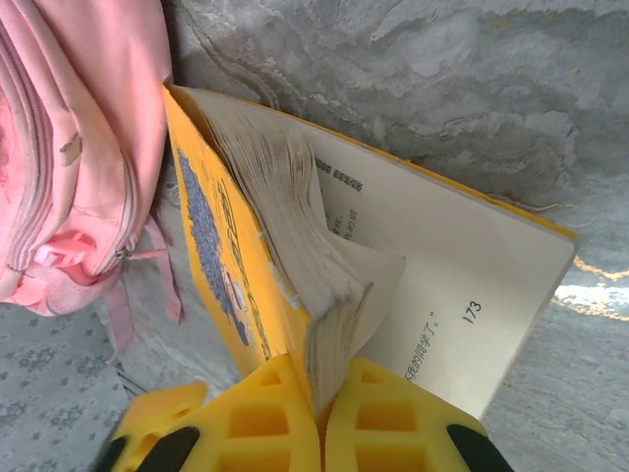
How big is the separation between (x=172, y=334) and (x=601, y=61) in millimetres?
422

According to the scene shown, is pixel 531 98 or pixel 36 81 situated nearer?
pixel 531 98

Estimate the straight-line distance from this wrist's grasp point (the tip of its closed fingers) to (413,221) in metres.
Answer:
0.052

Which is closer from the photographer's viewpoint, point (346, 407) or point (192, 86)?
point (346, 407)

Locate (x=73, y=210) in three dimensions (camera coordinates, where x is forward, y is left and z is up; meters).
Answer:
(0.247, 0.158, 0.017)

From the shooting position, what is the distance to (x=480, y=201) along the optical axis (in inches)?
3.94

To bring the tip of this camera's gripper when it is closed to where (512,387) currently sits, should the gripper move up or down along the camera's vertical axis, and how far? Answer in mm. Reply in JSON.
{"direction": "down", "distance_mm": 27}

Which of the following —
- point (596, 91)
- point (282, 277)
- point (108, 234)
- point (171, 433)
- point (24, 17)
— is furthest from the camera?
point (108, 234)

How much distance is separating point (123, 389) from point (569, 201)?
2.664 ft

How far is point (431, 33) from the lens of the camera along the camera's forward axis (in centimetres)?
12.7

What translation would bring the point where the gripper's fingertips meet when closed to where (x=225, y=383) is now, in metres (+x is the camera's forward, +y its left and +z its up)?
(0.273, 0.087, -0.105)

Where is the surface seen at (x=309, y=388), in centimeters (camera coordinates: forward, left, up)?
(7.7, 0.1, -3.1)

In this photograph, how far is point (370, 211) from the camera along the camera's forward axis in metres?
0.122

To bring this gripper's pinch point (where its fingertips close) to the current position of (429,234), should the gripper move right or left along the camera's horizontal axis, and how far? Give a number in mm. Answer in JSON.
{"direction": "right", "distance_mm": 32}

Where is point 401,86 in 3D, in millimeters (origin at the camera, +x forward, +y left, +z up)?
(141, -31, 55)

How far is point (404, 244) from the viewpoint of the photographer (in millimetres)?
116

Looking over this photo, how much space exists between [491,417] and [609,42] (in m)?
0.148

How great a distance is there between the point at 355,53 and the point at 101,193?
0.174m

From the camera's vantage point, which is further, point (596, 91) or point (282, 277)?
point (596, 91)

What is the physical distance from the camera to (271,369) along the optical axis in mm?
83

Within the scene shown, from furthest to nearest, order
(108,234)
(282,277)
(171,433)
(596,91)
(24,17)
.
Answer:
(108,234)
(24,17)
(596,91)
(282,277)
(171,433)

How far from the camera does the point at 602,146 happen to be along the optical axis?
0.107 meters

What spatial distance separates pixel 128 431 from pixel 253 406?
118 mm

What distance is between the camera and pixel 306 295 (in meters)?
0.078

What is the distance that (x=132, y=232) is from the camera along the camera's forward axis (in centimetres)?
28.4

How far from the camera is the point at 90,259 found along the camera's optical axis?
1.030 feet

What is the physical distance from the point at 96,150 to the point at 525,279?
214mm
